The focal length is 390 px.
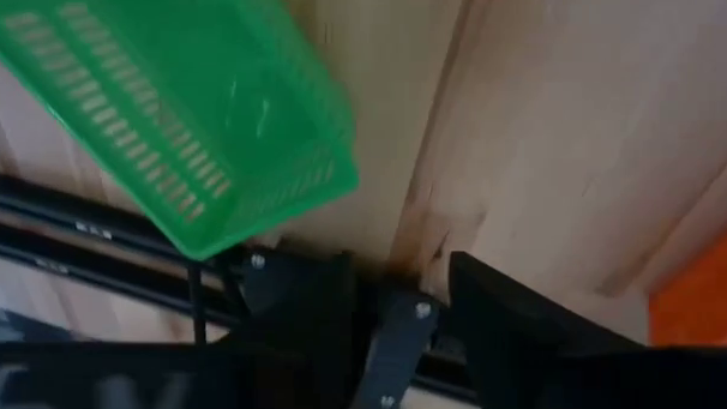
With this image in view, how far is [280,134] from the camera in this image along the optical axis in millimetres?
217

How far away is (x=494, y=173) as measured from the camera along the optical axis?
20.4 centimetres

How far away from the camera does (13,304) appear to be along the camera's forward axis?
1.175ft

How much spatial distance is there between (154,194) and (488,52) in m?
0.174

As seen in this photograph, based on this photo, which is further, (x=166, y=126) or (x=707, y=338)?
(x=166, y=126)

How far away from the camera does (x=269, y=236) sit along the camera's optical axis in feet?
0.855

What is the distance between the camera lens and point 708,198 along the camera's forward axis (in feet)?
0.614

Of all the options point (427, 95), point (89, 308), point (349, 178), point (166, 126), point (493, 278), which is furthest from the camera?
point (89, 308)

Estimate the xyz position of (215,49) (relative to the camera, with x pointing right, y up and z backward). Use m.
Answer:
(-0.076, 0.079, -0.199)

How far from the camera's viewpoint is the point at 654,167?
7.30 inches

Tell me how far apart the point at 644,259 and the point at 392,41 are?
0.183 m

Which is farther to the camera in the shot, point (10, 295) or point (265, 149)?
point (10, 295)

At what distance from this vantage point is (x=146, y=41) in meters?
0.203

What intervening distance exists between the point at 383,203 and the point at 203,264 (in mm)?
135

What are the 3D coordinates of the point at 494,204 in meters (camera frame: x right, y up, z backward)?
(0.073, 0.000, -0.214)

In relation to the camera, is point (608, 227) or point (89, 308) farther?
point (89, 308)

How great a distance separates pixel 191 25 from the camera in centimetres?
19.5

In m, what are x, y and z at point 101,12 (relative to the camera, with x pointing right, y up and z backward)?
(-0.132, 0.096, -0.197)

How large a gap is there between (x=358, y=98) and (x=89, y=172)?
0.196 metres

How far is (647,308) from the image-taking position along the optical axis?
227 mm

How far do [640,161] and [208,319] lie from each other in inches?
11.25

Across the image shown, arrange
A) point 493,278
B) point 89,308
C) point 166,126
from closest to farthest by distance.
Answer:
point 493,278, point 166,126, point 89,308

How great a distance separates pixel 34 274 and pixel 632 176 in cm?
43.2
